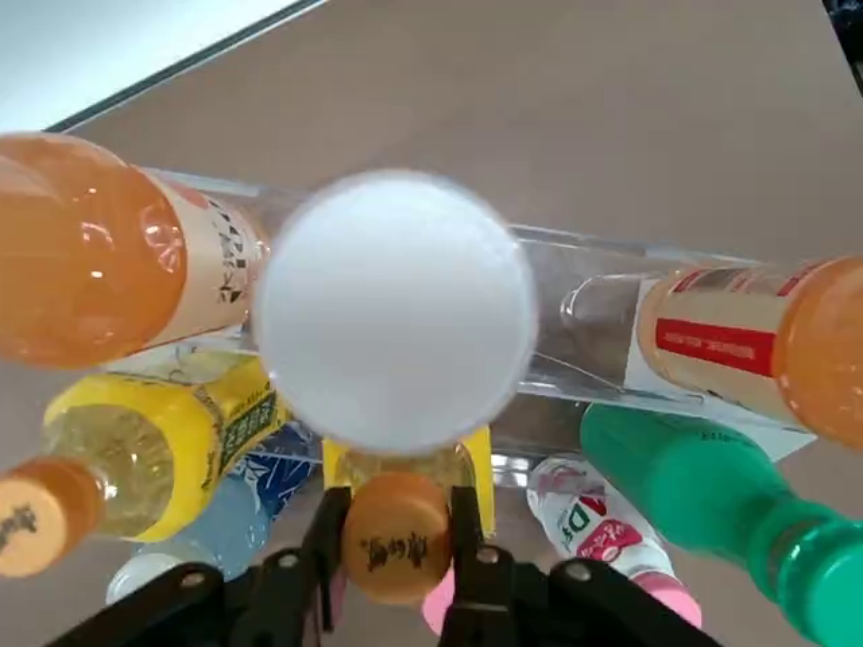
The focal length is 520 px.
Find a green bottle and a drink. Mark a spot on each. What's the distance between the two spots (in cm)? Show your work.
Green bottle: pixel (693, 475), depth ≈ 23.8 cm
Drink: pixel (124, 262), depth ≈ 13.3 cm
Difference across the image ≈ 21.6 cm
Depth difference = 23.8 - 13.3 = 10.5 cm
Distance = √(difference across the image² + depth difference²) = √(21.6² + 10.5²) = 24.0 cm
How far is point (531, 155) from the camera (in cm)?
45.0
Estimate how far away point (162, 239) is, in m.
0.15
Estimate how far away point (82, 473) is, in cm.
15.4
